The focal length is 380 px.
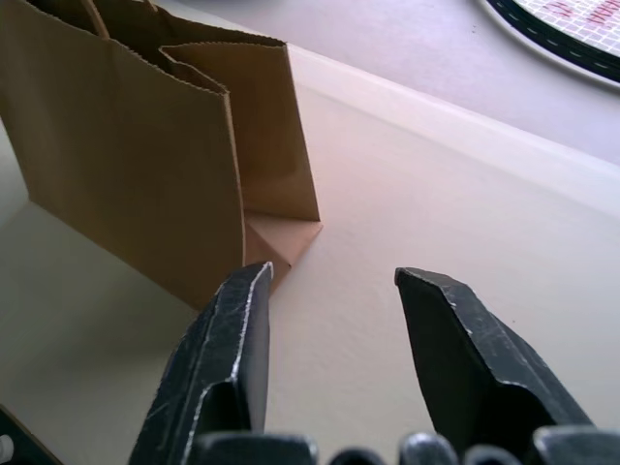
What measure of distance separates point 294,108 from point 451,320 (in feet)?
0.419

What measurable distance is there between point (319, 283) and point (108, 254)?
0.129 meters

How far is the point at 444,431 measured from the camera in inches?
2.87

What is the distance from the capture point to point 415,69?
0.322 metres

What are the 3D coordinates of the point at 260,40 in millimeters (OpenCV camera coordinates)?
(-17, -72, 144)

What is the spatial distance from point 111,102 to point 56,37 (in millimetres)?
28

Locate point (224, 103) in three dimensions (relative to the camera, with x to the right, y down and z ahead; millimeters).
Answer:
(-25, -40, 120)

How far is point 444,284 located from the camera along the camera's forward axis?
7.9cm

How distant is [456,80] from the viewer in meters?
0.314

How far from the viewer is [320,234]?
231 mm

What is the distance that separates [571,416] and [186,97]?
0.125 meters

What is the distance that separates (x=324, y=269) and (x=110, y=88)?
0.136m

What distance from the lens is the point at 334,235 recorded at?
0.230 meters

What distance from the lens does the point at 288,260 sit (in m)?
0.220

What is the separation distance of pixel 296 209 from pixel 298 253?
27mm

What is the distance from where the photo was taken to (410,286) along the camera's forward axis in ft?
0.297

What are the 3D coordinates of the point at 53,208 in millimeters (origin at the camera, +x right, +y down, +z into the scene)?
(-161, -15, 243)

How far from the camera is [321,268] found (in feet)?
0.716
